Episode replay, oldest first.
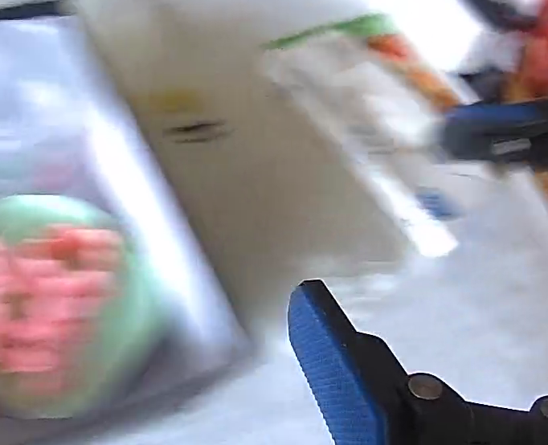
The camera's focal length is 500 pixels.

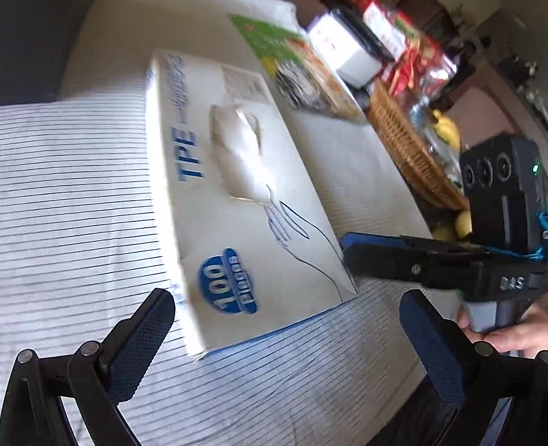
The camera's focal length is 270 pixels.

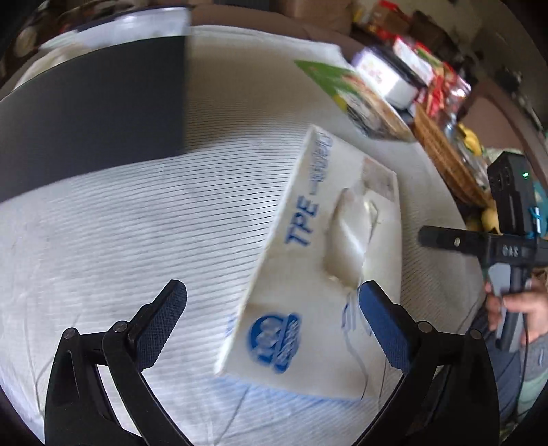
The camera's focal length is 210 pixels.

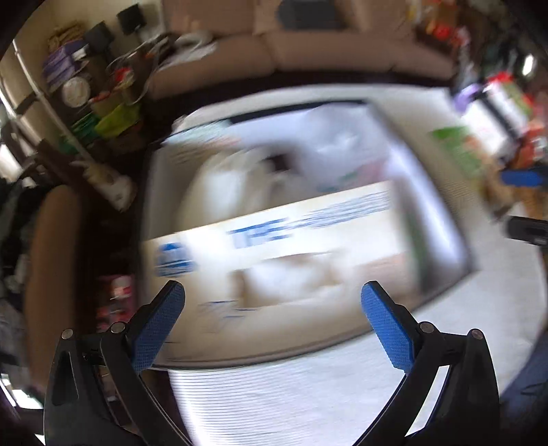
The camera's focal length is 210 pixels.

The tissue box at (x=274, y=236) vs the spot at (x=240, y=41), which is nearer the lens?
The tissue box at (x=274, y=236)
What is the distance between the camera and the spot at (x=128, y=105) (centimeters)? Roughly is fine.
80 cm
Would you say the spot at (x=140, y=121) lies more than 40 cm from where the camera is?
Yes
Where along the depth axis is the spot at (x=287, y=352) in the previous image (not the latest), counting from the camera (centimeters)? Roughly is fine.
12 cm
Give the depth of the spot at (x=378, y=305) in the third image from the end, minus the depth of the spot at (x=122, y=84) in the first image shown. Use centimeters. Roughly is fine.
-18 cm
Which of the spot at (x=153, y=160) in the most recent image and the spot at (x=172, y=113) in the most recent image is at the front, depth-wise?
The spot at (x=153, y=160) in the most recent image
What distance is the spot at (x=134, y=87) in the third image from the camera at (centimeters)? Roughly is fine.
10 cm
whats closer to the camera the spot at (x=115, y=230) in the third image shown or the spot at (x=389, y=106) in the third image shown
The spot at (x=115, y=230) in the third image shown
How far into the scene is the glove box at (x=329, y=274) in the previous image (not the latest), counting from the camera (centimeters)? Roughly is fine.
16 cm
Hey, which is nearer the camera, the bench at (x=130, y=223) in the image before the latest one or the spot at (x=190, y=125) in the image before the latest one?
The bench at (x=130, y=223) in the image before the latest one
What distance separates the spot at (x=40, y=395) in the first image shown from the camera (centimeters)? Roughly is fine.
23 cm
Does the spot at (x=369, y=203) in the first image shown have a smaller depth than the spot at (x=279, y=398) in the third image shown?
No
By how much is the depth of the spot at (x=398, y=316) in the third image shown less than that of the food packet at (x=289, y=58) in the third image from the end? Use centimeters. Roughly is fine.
34 cm
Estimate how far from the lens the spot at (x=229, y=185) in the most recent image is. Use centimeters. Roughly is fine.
24 cm
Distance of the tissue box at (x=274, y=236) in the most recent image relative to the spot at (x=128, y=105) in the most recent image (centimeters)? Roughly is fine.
116 cm
